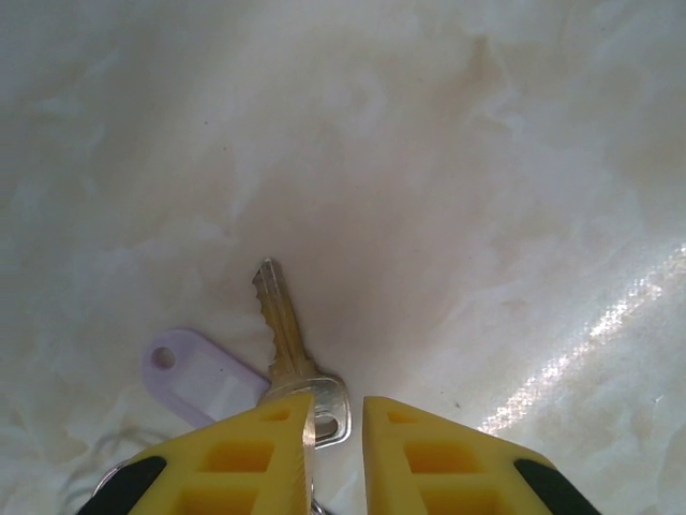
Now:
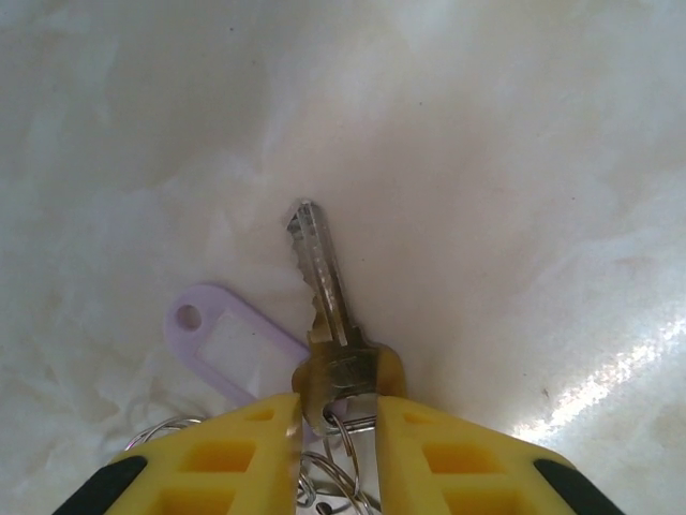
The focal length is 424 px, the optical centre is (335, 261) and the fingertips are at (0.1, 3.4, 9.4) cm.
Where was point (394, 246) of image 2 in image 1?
[339, 294]
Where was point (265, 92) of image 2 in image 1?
[233, 172]
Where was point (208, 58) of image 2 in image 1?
[185, 143]
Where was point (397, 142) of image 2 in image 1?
[339, 214]
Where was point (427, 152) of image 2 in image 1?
[362, 223]
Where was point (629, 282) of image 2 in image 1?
[511, 319]
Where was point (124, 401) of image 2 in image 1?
[94, 439]
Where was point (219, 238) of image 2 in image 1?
[191, 290]
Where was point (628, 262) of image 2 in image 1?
[509, 304]
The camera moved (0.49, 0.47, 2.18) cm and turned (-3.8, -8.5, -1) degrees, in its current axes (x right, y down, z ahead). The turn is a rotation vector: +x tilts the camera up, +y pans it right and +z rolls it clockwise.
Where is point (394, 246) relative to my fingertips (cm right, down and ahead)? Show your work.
Match in image 1: (339, 294)
Lens distortion: small
With the camera's turn undone = (339, 294) rotated by (3.8, 8.5, 1) degrees = (402, 267)
Shift in y = 267 - 246 = 21 px
Pixels from centre = 267 - 261 = 6 px
Depth = (focal length * move down - pixels from centre * move ahead) / shift = (424 * 0.47 - 6 * 2.18) / 21 = (199.28 - 13.08) / 21 = 186.2 / 21 = 8.9 cm
Right of the camera = (x - centre x) * depth / focal length = (394 - 335) * 8.9 / 424 = 1.2 cm
Down from the camera = (y - centre y) * depth / focal length = (246 - 261) * 8.9 / 424 = -0.3 cm
From the fingertips = (right, down, depth) - fingertips = (1.2, -0.3, 8.9) - (0.1, 3.4, 9.4) = (1.1, -3.7, -0.5) cm
Would the fingertips close on that exact spot? no
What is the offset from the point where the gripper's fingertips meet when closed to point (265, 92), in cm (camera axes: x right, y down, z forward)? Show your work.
Match in image 1: (233, 172)
Lens distortion: small
With the camera's turn undone = (233, 172) rotated by (3.8, 8.5, 1) degrees = (298, 143)
Shift in y = 143 - 92 = 51 px
Pixels from centre = 143 - 261 = -118 px
Depth = (focal length * move down - pixels from centre * move ahead) / shift = (424 * 0.47 - (-118) * 2.18) / 51 = (199.28 - (-257.24)) / 51 = 456.52 / 51 = 9.0 cm
Right of the camera = (x - centre x) * depth / focal length = (265 - 335) * 9.0 / 424 = -1.5 cm
Down from the camera = (y - centre y) * depth / focal length = (92 - 261) * 9.0 / 424 = -3.6 cm
From the fingertips = (right, down, depth) - fingertips = (-1.5, -3.6, 9.0) - (0.1, 3.4, 9.4) = (-1.6, -7.0, -0.4) cm
Would the fingertips close on that exact spot? no
